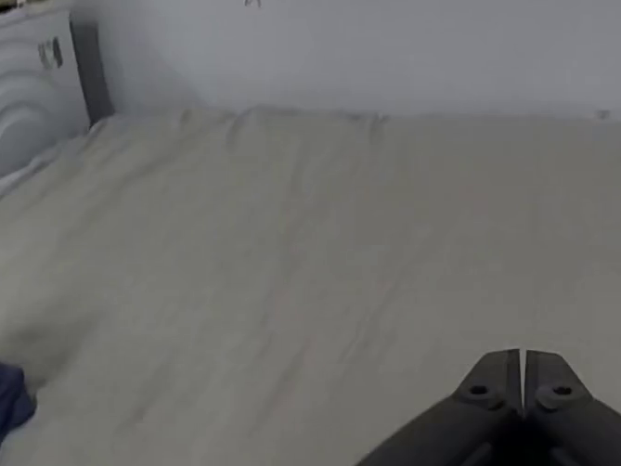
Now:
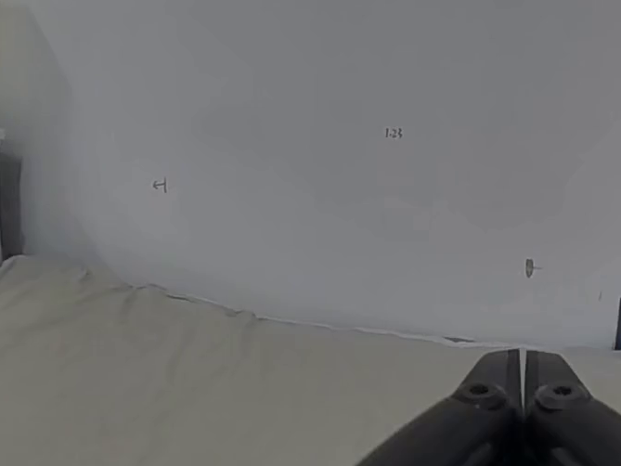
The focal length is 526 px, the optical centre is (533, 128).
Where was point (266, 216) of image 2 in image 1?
[378, 5]
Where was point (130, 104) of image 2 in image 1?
out of view
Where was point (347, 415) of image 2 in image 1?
[510, 195]
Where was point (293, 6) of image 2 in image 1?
out of view
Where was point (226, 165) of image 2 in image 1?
out of view
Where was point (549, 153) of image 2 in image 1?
out of view
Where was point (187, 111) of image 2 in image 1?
out of view
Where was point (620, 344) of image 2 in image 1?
out of view
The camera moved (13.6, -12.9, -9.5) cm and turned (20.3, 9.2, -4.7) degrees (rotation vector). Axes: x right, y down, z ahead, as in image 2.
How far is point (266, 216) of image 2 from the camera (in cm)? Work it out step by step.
Match in image 1: (378, 5)
Lens distortion: too large to triangulate
Depth by eye: about 116.0 cm
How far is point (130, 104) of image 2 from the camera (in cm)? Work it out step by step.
Match in image 1: out of view, so can't triangulate
Depth by eye: about 114.6 cm
